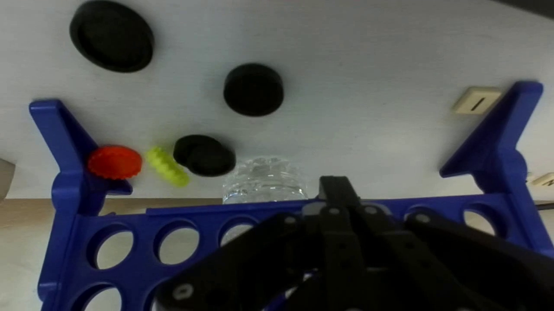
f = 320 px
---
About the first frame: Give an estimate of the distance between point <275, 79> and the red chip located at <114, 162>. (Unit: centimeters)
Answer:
Estimated: 12.2 cm.
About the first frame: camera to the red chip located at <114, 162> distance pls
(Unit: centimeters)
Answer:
That's 20.7 cm.
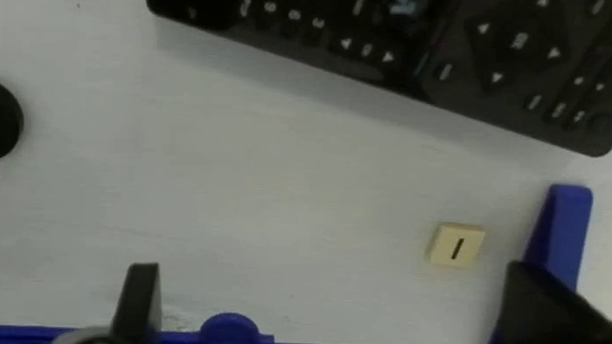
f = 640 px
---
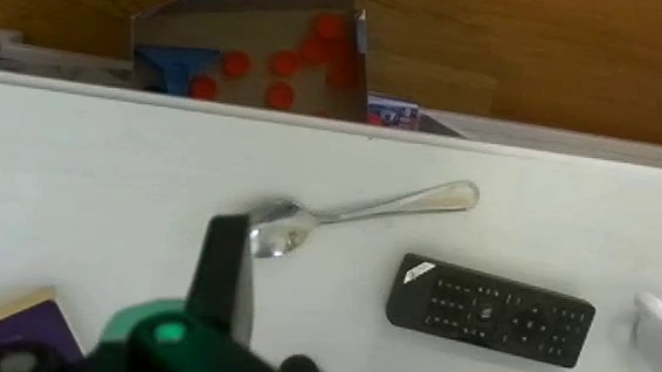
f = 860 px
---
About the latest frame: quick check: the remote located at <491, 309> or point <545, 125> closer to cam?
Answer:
Going with the remote located at <491, 309>.
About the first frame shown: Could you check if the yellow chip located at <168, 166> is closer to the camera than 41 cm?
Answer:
Yep.
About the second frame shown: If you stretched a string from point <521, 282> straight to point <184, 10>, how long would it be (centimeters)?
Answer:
I get 11.9 cm.
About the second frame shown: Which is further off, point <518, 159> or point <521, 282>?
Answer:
The farther one is point <518, 159>.
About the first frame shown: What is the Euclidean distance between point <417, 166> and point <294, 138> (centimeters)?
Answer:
I get 11.2 cm.
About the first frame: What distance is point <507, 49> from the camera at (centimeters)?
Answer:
Around 16.2 cm.
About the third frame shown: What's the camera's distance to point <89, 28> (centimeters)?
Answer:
Close to 125.1 cm.
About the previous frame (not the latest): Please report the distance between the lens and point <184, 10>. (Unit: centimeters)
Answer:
It's roughly 19.2 cm from the lens.
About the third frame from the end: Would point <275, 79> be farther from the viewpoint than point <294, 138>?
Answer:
Nope.
